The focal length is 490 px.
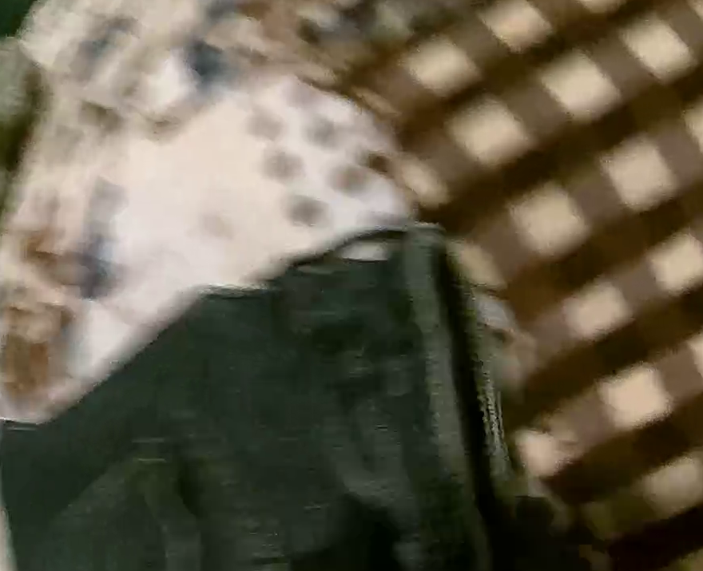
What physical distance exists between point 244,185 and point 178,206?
1.59 inches

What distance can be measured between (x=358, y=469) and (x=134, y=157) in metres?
0.194

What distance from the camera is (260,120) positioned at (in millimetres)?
192

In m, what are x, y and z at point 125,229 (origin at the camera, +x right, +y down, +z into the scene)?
(-0.115, -0.033, 0.232)

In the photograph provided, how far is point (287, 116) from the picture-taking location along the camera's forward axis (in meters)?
0.185

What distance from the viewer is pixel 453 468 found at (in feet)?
0.430

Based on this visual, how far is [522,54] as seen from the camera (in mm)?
143

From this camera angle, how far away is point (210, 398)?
0.188m

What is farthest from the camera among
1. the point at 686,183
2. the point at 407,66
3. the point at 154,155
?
the point at 154,155

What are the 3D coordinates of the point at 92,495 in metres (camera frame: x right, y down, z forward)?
(-0.133, 0.093, 0.204)

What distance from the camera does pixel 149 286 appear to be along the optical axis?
21.7 centimetres

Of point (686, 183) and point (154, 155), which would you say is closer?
point (686, 183)

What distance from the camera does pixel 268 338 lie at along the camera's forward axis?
17.9 cm

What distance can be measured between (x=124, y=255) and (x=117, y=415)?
0.254 ft

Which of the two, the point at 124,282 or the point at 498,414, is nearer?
the point at 498,414

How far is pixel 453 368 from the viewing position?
0.460ft

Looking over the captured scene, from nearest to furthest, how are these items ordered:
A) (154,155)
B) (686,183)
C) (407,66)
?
1. (686,183)
2. (407,66)
3. (154,155)

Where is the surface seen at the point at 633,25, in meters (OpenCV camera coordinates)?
(0.083, -0.091, 0.126)

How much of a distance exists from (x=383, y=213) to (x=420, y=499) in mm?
91

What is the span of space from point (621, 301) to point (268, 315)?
0.121m

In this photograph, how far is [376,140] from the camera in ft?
0.540

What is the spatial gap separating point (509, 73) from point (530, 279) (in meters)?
0.069
